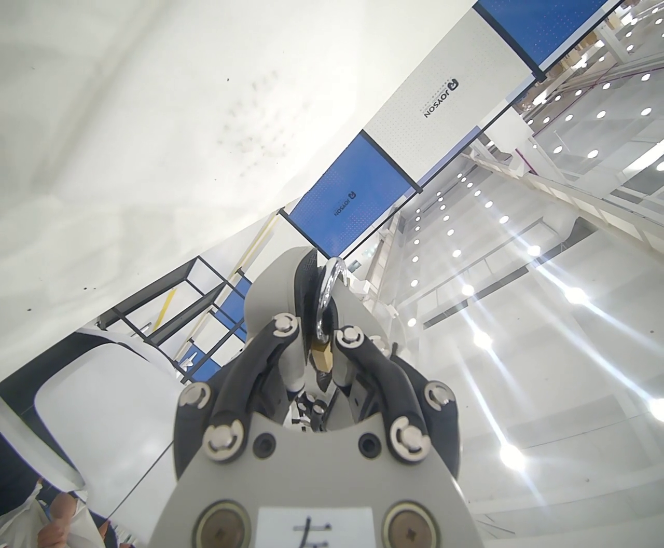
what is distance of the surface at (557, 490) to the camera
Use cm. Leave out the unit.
482.6
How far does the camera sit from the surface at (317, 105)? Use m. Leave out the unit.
0.248
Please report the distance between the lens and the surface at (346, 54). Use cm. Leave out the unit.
21.0
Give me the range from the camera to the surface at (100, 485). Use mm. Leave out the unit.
315
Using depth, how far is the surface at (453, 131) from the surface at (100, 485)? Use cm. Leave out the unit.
314.0
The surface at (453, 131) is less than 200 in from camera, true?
yes
